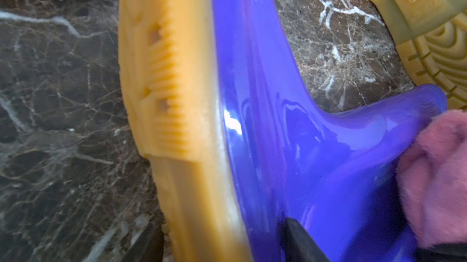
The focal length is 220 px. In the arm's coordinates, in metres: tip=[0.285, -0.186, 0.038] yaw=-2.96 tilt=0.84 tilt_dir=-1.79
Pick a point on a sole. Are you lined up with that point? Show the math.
Sole: at (461, 35)
Going straight down, the gripper lands at: (221, 232)
Error right in the picture ≈ 0.229 m
Error up in the picture ≈ 0.138 m
Picture right, in the arm's axes = (cos(yaw), sin(yaw)) = (cos(-2.96), sin(-2.96)) = (-0.984, -0.181)
Picture up, in the arm's axes = (-sin(yaw), cos(yaw)) = (0.181, -0.984)
Move = error right × picture right + error up × picture up = 0.229 × (-0.984, -0.181) + 0.138 × (0.181, -0.984) = (-0.200, -0.177) m
New position = tip + move = (0.285, -0.186) + (-0.200, -0.177) = (0.085, -0.363) m
Length of the move = √((-0.200)² + (-0.177)²) = 0.267 m
Lined up (within 0.02 m)? 0.267 ≥ 0.02, so no
